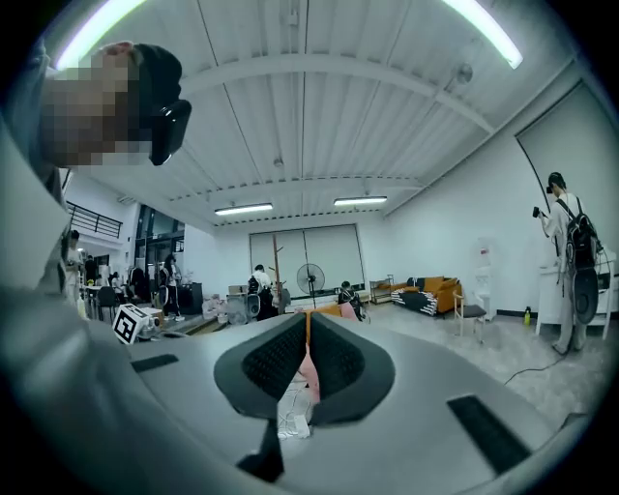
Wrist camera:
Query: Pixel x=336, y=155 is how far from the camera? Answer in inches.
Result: ~78.9 inches.
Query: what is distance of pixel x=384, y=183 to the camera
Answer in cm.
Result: ~267.8 centimeters.
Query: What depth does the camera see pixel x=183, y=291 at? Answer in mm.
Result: ~3234 millimeters.
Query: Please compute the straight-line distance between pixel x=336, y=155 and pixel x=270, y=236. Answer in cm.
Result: ~326.6 centimeters.
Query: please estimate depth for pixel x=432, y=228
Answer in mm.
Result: ~2740 millimeters.
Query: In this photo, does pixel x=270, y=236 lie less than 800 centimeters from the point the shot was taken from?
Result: Yes.
